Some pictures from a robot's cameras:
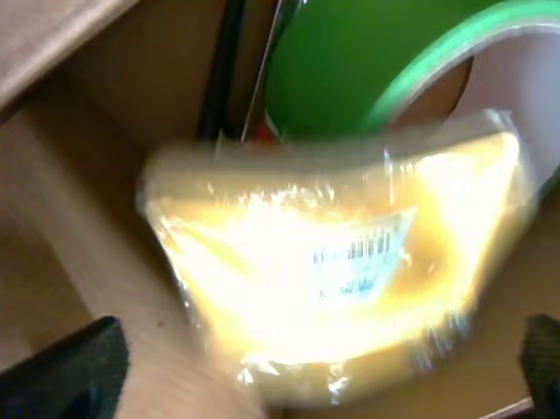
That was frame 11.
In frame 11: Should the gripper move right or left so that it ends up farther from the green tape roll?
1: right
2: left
2

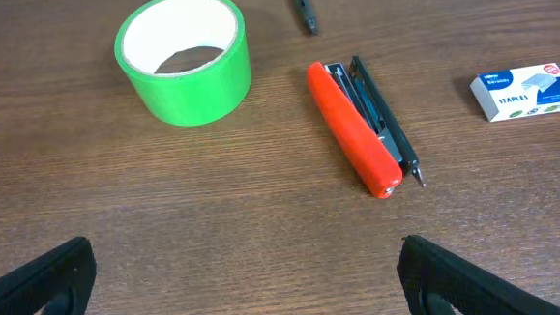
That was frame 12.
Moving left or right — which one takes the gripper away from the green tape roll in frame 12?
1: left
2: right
2

